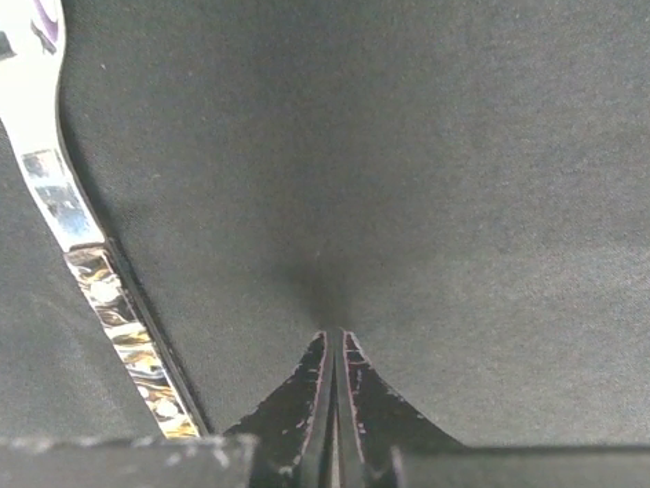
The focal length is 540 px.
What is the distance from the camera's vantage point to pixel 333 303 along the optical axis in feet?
0.48

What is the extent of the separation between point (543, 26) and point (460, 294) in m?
0.07

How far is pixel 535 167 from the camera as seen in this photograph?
0.399 feet

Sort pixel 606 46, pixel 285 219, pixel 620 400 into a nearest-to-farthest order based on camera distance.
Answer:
pixel 606 46 < pixel 285 219 < pixel 620 400

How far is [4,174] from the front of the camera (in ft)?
0.44

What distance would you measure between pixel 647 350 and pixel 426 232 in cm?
7.4

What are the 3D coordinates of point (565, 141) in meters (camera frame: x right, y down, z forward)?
(0.053, -0.022, 0.118)

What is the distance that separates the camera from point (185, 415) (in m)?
0.17

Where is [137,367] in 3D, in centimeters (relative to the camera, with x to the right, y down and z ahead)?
(-5.5, 3.6, 15.5)

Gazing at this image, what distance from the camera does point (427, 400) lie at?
0.528 ft

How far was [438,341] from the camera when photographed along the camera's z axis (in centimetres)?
14.9

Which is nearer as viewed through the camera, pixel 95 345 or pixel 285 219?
pixel 285 219

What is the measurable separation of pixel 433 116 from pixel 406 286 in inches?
1.76

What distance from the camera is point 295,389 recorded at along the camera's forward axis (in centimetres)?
9.9

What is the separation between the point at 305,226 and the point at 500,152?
0.05 meters

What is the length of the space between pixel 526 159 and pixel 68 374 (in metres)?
0.15

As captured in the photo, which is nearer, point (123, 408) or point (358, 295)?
point (358, 295)

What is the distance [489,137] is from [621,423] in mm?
104

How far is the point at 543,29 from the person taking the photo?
0.352ft

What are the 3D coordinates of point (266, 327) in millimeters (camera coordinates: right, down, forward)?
(-16, 24, 151)

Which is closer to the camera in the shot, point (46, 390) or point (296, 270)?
point (296, 270)

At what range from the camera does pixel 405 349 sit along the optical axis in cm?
15.1

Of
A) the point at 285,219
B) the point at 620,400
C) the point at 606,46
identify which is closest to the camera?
the point at 606,46
